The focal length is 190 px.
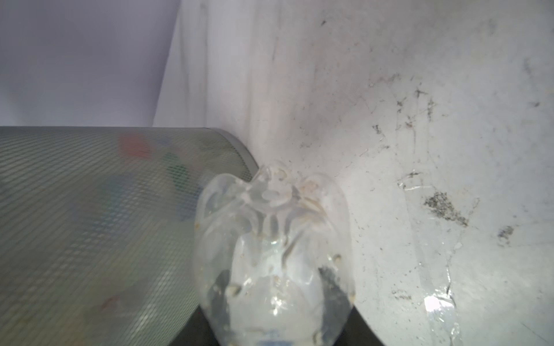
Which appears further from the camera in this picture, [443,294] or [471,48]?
[443,294]

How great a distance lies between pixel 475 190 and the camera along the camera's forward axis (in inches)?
5.14

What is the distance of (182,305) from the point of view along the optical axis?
0.524 ft

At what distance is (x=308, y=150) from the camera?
0.201 meters

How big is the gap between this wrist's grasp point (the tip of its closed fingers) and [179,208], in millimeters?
103

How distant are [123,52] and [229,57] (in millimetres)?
197

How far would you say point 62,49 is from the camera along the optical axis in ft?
0.866

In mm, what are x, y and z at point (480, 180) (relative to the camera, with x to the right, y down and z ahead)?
(137, 8, 128)

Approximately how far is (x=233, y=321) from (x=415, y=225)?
0.516ft

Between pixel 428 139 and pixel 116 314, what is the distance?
0.235 m

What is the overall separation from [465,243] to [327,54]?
0.173m

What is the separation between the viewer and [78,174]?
0.126 meters

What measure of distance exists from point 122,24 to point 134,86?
99 mm

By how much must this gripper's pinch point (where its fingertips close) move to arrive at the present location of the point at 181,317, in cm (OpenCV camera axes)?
(-7.6, 6.7, 6.8)

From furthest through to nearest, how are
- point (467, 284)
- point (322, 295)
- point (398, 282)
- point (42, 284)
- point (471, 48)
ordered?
point (398, 282)
point (467, 284)
point (471, 48)
point (42, 284)
point (322, 295)

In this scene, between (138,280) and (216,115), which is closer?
(138,280)

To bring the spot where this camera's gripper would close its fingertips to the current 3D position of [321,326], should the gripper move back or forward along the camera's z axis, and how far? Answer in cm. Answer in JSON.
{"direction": "back", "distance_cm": 3.4}

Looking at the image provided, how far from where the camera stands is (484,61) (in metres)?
0.117

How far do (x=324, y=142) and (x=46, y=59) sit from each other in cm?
38.2

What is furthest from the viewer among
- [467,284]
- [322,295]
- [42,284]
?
[467,284]

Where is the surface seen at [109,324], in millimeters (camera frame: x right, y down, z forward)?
(-99, 89, 117)

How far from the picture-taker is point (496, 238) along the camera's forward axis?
0.423 ft

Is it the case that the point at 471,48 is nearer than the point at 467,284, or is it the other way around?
the point at 471,48

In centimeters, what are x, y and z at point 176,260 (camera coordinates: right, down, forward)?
(-7.6, 6.7, 15.0)

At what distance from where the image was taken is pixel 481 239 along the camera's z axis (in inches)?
5.24

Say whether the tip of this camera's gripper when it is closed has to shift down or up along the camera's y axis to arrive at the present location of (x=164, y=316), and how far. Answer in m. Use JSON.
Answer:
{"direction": "down", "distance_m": 0.055}

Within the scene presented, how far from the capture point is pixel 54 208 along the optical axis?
110 millimetres
